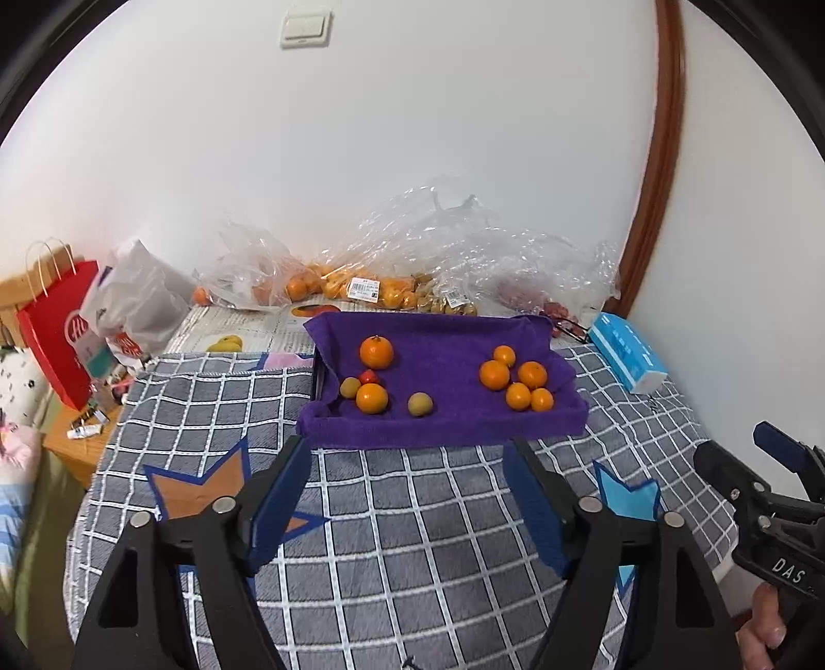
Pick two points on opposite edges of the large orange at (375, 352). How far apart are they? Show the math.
True size: about 4.3 cm
Opposite edges: (359, 352), (393, 352)
Size in pixels = 393 - 359 = 34 px
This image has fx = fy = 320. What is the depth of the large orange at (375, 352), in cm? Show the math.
Depth = focal length * true size / size in pixels = 320 * 4.3 / 34 = 40.5 cm
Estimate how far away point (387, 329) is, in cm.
46.5
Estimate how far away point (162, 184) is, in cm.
41.8
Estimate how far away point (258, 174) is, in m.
0.46
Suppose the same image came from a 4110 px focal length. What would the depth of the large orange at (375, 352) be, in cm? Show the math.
Depth = focal length * true size / size in pixels = 4110 * 4.3 / 34 = 519.8 cm
